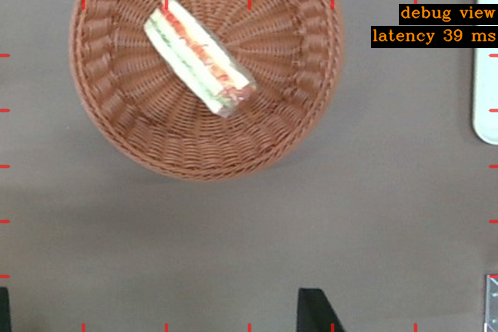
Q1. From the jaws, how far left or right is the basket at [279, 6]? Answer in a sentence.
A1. Measured sideways from the fingers, the position of the basket at [279, 6] is 11.0 cm to the right.

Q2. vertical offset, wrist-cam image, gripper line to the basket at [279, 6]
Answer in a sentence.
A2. In the eye-in-hand camera, the up/down gap between the gripper's aim and the basket at [279, 6] is 13.4 cm up.

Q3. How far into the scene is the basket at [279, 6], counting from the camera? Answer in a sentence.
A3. The distance between the camera and the basket at [279, 6] comes out to 54.9 cm.

